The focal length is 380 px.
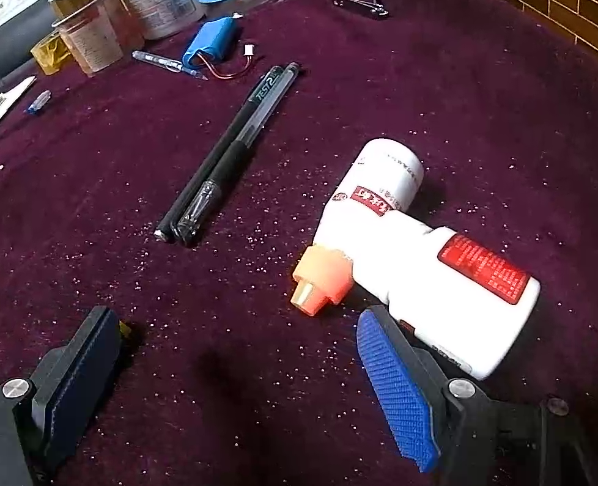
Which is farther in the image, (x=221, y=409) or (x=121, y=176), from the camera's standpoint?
(x=121, y=176)

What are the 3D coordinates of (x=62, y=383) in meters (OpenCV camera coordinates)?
(-0.051, 0.033, 0.068)

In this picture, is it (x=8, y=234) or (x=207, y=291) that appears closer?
(x=207, y=291)

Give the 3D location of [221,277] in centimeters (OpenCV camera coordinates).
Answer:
(-3.3, 1.5, 15.9)

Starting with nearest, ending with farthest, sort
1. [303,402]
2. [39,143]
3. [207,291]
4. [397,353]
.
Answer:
1. [397,353]
2. [303,402]
3. [207,291]
4. [39,143]

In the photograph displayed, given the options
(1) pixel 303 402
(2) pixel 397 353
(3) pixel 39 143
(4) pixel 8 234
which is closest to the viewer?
(2) pixel 397 353

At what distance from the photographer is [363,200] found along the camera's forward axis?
13.1cm

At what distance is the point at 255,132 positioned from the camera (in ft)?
0.668

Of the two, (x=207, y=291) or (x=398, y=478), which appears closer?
(x=398, y=478)

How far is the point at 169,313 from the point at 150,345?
0.052ft

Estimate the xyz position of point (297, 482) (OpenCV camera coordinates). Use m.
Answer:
(0.003, 0.077, 0.104)

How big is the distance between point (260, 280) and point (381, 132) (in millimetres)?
99

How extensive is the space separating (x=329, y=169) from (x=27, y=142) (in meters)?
0.332

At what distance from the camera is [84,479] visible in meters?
0.111

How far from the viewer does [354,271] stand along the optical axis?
0.405 feet

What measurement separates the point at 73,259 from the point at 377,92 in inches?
8.01

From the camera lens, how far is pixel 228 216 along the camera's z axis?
0.584ft

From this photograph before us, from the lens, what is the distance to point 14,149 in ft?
1.013

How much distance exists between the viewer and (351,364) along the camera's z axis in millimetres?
125

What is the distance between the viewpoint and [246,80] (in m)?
0.250

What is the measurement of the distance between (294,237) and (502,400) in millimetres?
107

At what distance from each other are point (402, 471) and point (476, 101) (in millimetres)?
176

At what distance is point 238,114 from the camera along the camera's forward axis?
21.2cm
